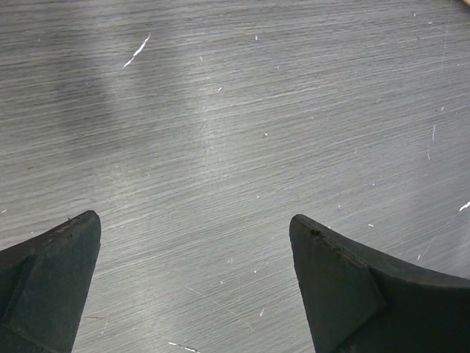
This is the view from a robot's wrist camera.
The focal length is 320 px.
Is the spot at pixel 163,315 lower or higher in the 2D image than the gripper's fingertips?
lower
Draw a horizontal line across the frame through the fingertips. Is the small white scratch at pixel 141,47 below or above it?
above
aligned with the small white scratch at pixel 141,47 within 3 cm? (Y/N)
N
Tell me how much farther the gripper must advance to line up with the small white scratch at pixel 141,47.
10.1 cm
